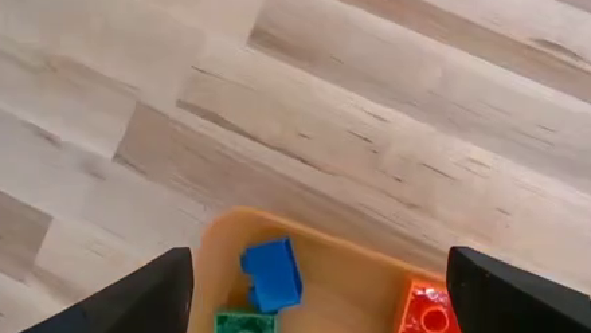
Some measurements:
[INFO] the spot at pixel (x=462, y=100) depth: 24.1 cm
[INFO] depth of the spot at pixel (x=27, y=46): 25.8 cm
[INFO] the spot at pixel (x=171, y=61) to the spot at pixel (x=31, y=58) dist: 8.6 cm
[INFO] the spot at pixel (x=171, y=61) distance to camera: 25.2 cm
